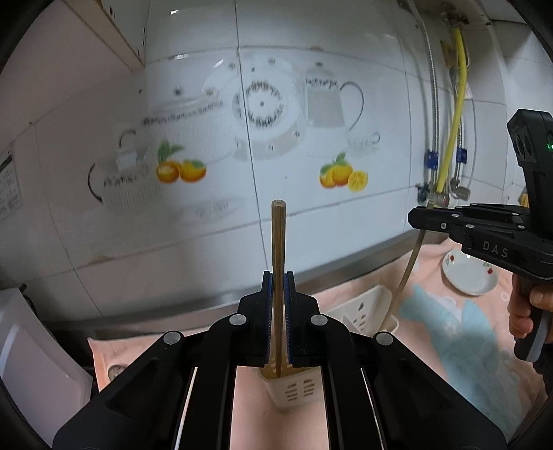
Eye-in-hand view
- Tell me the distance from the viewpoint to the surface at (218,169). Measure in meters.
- 0.260 m.
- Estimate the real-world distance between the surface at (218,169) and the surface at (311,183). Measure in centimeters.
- 13.7 cm.
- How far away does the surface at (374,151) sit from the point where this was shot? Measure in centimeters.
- 33.2 cm.
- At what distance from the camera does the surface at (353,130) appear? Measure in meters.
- 0.303 m.
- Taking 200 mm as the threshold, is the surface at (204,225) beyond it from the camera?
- Yes.
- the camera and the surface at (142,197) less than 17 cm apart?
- No.
